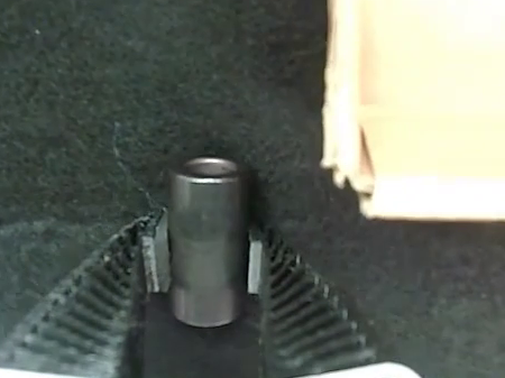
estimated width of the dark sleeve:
1.9 cm
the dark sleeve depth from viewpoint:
11.8 cm
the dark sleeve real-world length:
4.2 cm
